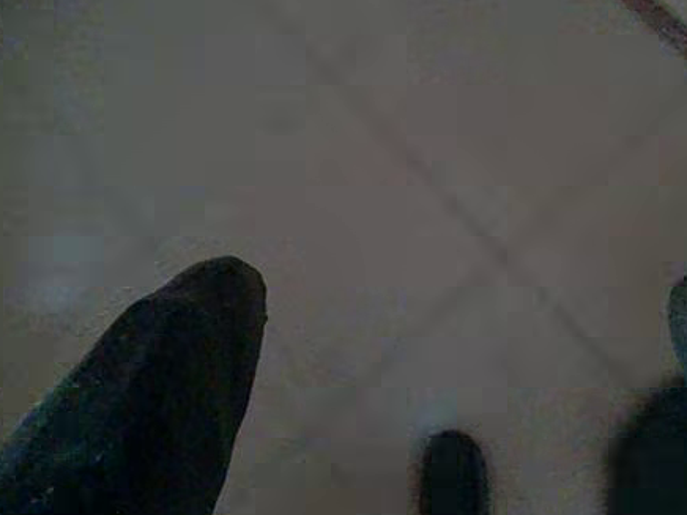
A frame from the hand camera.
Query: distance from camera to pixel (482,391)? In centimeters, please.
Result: 64.6 cm
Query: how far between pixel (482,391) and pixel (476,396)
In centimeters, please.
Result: 0.8 cm
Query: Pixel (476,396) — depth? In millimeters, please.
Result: 647 mm
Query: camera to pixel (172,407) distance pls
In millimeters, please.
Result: 70 mm
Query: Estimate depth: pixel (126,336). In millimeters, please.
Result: 74 mm
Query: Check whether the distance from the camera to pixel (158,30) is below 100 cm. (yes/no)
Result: Yes
